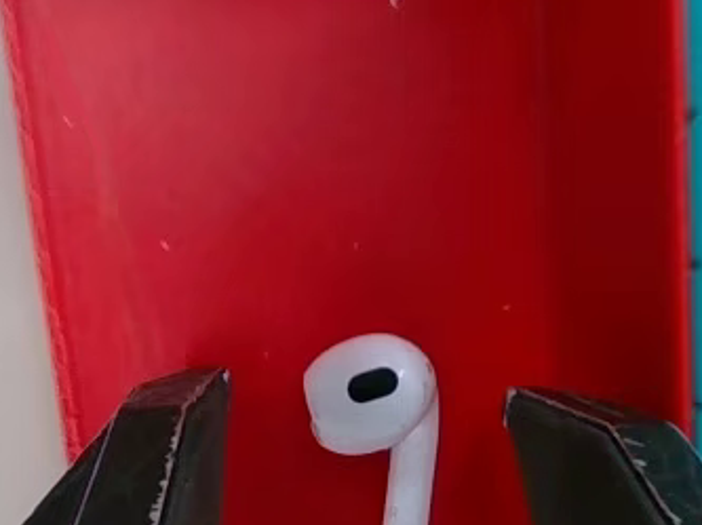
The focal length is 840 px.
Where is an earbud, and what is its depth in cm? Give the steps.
Position in the image: (369, 389)
Edge pixels: (319, 440), (437, 440)
Size in the image = 437 − 319 = 118 px
True size ≈ 1.6 cm
Depth = focal length × true size ÷ size in the image = 840 × 1.6 ÷ 118 = 11.4 cm
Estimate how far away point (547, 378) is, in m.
0.114
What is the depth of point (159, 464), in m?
0.073
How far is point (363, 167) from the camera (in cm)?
10.9
